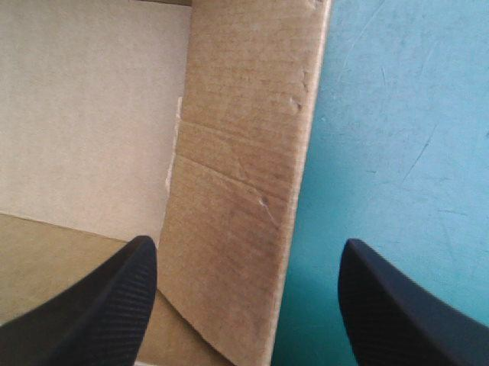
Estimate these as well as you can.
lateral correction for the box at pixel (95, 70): left
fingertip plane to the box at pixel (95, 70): 17.9 centimeters
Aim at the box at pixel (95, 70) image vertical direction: up
